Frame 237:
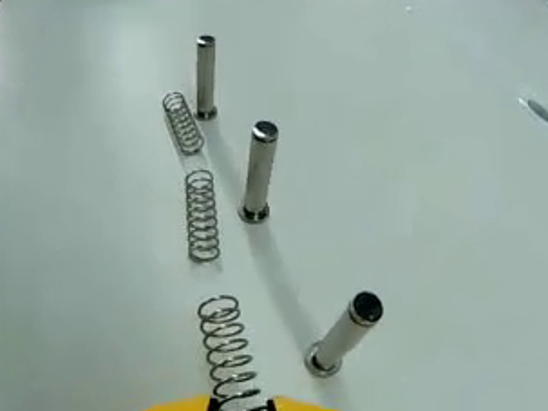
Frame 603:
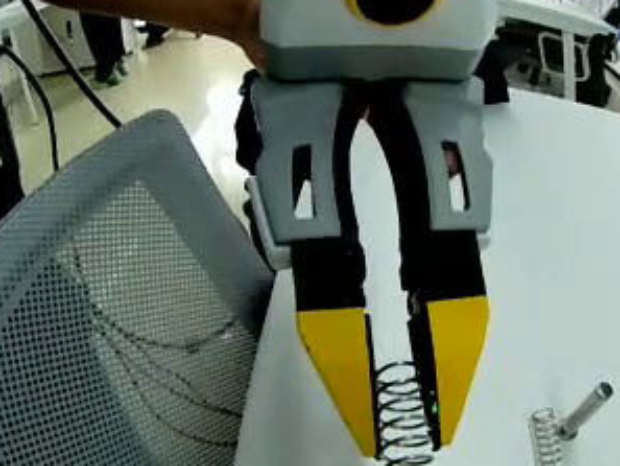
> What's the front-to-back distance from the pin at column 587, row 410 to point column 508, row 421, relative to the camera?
3.8 cm
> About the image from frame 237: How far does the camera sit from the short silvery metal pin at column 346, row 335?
12.6 cm
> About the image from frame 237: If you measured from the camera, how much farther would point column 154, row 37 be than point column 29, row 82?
6.2 cm
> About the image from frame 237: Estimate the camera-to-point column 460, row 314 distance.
18.6 cm
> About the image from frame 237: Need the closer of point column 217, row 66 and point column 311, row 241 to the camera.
Point column 311, row 241
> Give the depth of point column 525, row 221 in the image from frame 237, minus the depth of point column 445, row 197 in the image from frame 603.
10.3 cm
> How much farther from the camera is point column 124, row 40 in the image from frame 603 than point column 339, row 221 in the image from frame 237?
286.9 cm
